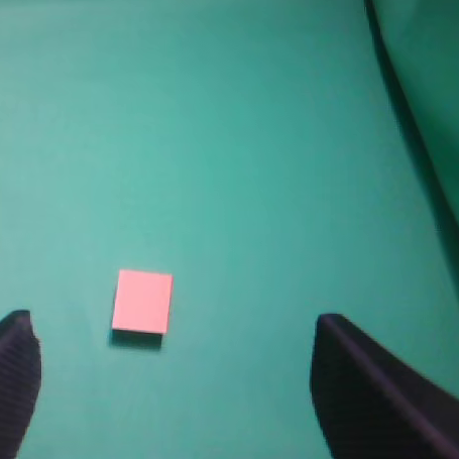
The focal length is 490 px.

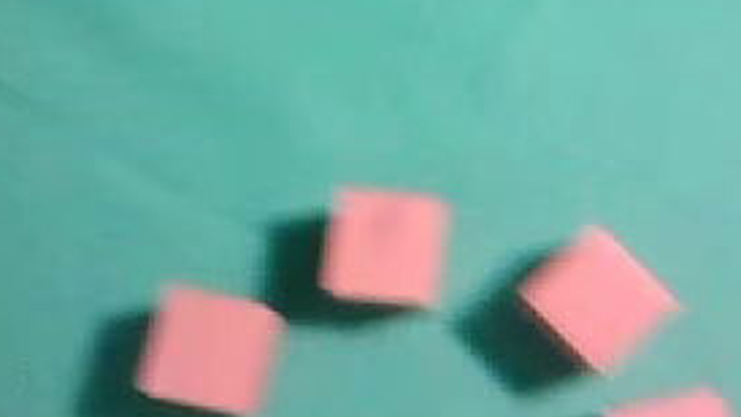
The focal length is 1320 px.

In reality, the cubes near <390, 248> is 3.3 cm wide.
